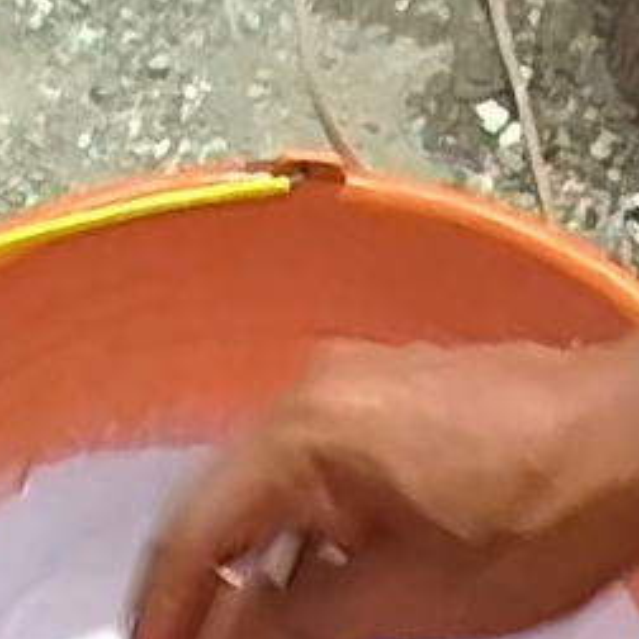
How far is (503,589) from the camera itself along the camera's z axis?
38.1 cm

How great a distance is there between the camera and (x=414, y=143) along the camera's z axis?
789 mm

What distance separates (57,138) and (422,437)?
0.442 metres

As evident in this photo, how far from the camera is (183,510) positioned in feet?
1.291

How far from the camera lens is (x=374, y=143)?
0.781 meters

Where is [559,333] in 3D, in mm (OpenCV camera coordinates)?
(75, 4, 507)

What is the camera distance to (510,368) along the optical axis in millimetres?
390

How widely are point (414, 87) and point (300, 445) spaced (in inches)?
18.24

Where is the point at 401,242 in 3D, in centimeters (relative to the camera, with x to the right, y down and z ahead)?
(2.6, -2.4, 50.6)

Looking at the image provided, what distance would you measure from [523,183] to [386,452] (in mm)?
416

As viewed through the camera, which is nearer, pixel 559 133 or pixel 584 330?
pixel 584 330

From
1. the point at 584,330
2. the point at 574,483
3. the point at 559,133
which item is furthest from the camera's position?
the point at 559,133

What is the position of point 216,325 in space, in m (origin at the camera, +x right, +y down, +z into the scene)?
(-0.033, 0.002, 0.525)

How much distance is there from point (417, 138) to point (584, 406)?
435 mm

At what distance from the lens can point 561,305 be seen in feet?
1.646

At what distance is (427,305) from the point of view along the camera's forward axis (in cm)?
51.8

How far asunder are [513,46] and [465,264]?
0.345 metres

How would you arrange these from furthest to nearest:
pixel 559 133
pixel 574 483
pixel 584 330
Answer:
pixel 559 133
pixel 584 330
pixel 574 483

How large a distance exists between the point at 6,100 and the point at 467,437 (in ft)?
1.574

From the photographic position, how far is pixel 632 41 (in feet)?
2.744

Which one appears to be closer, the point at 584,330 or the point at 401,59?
the point at 584,330

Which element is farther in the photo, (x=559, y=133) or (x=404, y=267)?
(x=559, y=133)

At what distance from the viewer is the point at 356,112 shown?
79.4 centimetres
